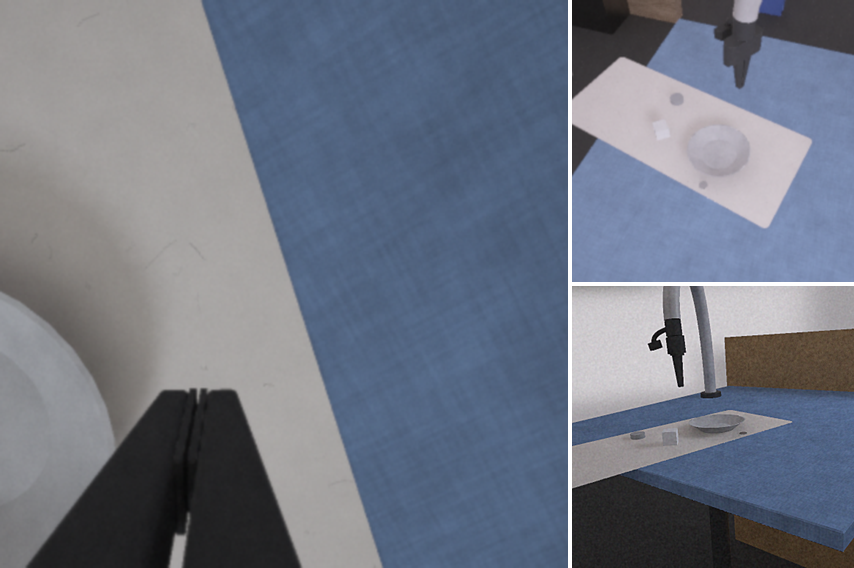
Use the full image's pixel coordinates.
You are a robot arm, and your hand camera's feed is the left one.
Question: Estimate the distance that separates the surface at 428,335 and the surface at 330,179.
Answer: 7.9 cm.

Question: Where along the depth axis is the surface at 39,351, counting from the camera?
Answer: 21.3 cm.

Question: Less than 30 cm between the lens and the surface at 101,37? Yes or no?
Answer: Yes.

